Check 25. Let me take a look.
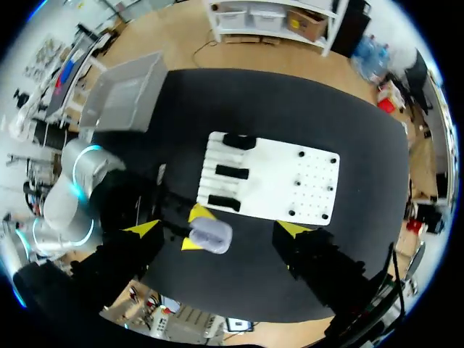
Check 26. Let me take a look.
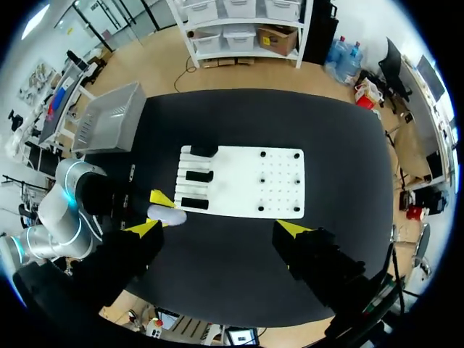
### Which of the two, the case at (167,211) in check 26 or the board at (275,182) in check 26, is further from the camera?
the board

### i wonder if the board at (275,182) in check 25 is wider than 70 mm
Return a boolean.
true

